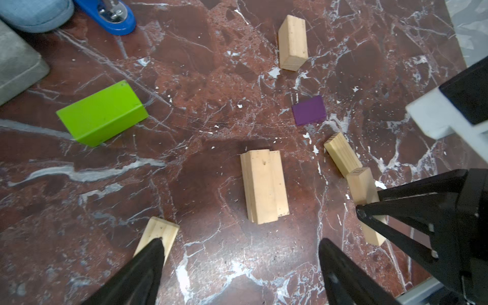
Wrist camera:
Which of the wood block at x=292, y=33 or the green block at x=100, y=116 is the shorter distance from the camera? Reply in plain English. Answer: When the wood block at x=292, y=33 and the green block at x=100, y=116 are compared by distance to the camera, the closer is the green block.
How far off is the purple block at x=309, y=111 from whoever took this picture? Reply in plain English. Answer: Seen from the camera, the purple block at x=309, y=111 lies at a depth of 24.3 centimeters.
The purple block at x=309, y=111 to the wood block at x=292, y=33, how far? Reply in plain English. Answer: The estimated distance from the wood block at x=292, y=33 to the purple block at x=309, y=111 is 10.5 centimeters.
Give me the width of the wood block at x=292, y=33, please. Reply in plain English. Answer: In reality, the wood block at x=292, y=33 is 4.0 centimeters wide.
